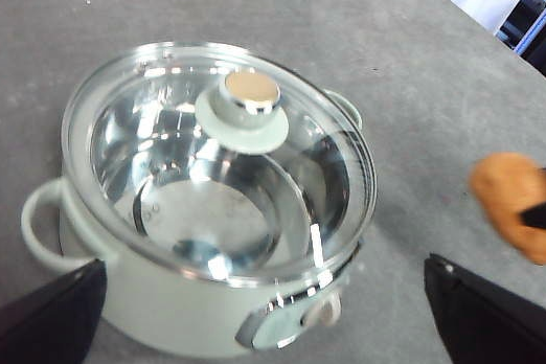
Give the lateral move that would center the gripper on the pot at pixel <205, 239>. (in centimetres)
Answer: Left by 5.7 centimetres.
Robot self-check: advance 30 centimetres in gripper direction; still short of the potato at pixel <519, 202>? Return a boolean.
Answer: False
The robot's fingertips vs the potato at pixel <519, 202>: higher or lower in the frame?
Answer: Lower.
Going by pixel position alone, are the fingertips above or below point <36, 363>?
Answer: Above.
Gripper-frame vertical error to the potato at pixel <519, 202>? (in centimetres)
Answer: Down by 4.7 centimetres.
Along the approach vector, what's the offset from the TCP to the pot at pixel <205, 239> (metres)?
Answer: Approx. 0.284 metres.
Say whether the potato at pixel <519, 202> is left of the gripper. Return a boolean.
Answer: False
